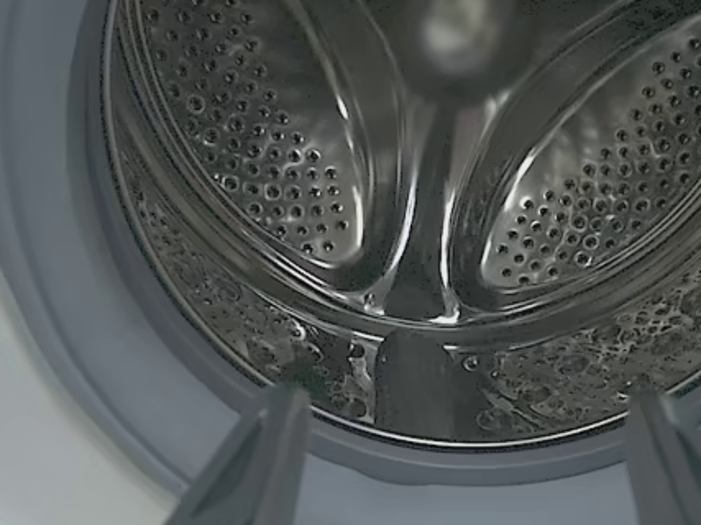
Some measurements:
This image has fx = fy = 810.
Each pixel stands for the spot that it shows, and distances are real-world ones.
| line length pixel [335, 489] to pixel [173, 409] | 89 millimeters |
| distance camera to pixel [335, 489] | 374 millimeters |
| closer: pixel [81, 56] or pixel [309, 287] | pixel [81, 56] |
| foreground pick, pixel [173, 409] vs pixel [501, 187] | pixel [173, 409] |
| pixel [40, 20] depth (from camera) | 234 millimeters |
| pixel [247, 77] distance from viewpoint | 590 millimeters |
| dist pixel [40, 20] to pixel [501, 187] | 428 millimeters |
